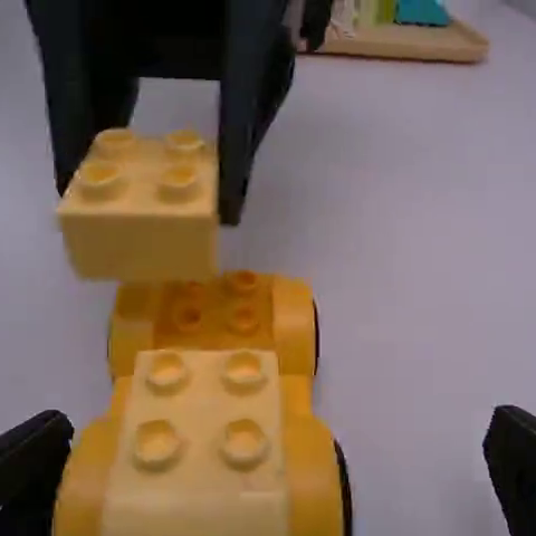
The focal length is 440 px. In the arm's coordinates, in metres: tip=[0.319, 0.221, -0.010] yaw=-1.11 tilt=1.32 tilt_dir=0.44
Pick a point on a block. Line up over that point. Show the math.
Block: pixel (136, 211)
Going straight down, the gripper lands at: (281, 433)
Offset right in the picture: about -0.033 m
Offset up in the picture: about 0.026 m
Picture right, in the arm's axes = (cos(yaw), sin(yaw)) = (cos(-1.11), sin(-1.11)) = (0.445, -0.896)
Picture up, in the arm's axes = (-sin(yaw), cos(yaw)) = (0.896, 0.445)
Move = offset right * picture right + offset up * picture up = -0.033 * (0.445, -0.896) + 0.026 * (0.896, 0.445) = (0.009, 0.041) m
New position = tip + move = (0.319, 0.221) + (0.009, 0.041) = (0.328, 0.262) m
Length of the move = sqrt(0.009^2 + 0.041^2) = 0.042 m
Already lined up (within 0.02 m)? 0.042 >= 0.02, so no
